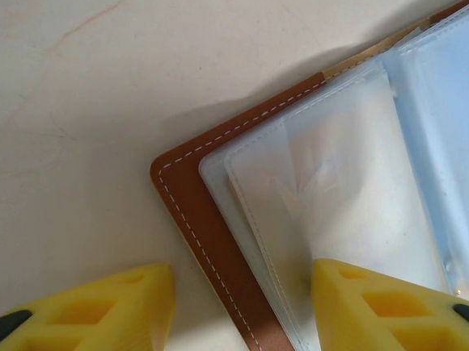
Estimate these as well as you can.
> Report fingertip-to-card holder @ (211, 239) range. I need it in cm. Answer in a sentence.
The card holder @ (211, 239) is 1.5 cm away.
